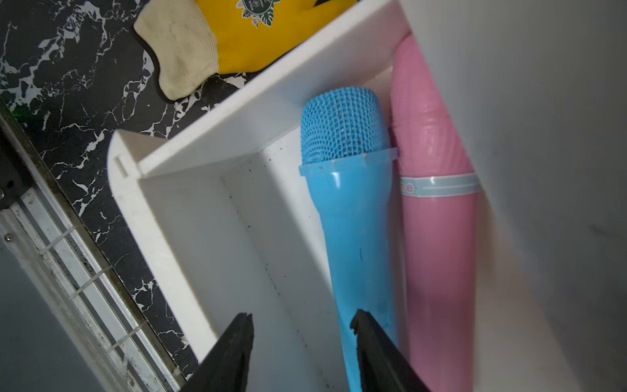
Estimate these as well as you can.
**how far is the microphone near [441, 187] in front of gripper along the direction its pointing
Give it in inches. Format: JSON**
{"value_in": 1.4}

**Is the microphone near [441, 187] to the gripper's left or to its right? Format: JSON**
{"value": "right"}

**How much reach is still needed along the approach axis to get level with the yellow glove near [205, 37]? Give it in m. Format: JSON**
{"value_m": 0.180}

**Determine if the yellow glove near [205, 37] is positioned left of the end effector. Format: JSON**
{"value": true}

